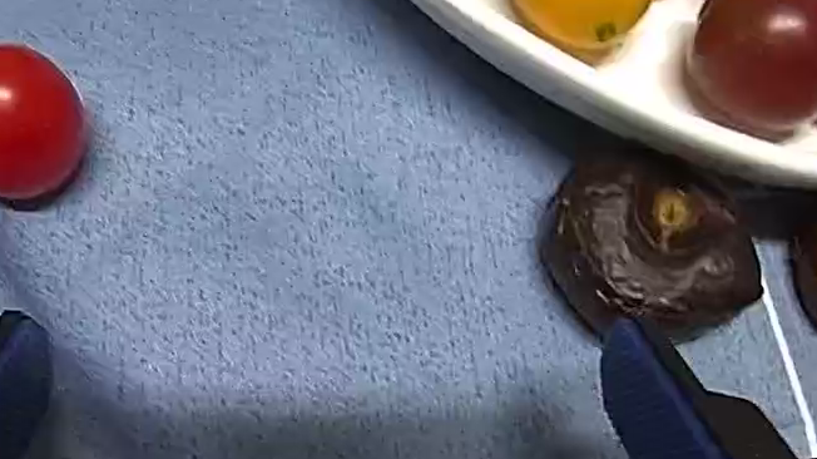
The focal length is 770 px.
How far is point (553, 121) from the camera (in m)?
0.17
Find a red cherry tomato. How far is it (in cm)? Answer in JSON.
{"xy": [15, 123], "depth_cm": 13.5}
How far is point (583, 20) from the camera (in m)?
0.16
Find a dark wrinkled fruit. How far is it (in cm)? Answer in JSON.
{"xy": [634, 236], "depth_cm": 13.6}
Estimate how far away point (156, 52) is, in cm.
17.6
